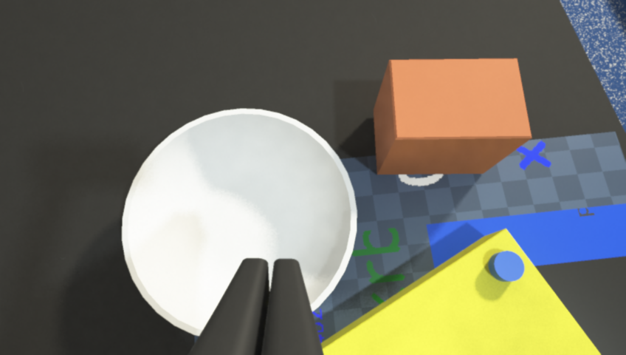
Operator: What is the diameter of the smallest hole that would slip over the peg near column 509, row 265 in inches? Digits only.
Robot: 0.6
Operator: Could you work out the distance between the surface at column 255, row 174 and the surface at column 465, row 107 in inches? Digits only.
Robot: 4.8
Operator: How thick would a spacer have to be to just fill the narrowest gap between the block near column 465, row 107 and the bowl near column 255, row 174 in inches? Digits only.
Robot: 0.9
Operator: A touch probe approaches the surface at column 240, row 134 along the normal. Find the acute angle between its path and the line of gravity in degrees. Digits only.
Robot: 55
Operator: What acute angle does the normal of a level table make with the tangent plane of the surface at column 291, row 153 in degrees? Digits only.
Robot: 42
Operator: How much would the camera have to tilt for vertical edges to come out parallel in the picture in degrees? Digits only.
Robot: 73
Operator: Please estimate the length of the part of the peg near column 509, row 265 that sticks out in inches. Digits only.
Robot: 0.3
